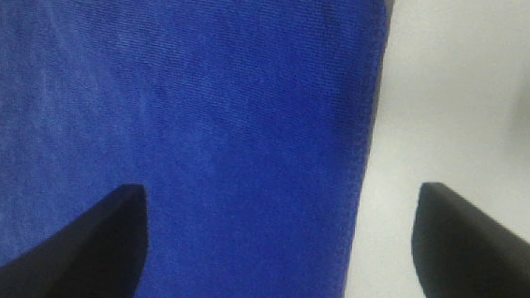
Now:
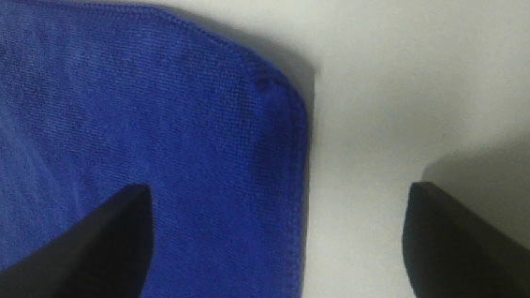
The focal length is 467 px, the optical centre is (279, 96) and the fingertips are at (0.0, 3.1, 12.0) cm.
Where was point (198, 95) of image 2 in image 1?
[283, 5]
